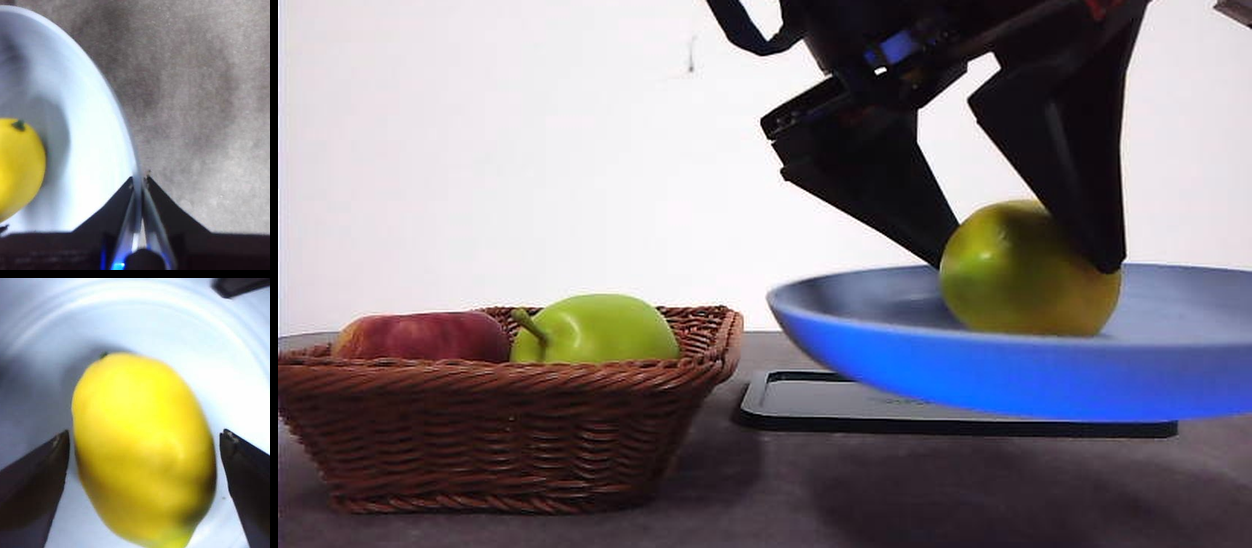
With respect to the gripper tips, the lateral displacement of the plate seen at (199,294) is 3.1cm right.
In the pointing direction, the distance still to close between the jaws and the plate seen at (199,294) is 9.5cm.
The gripper is lined up with the lemon seen at (141,448) once it moves 0.2cm left and 0.8cm up.
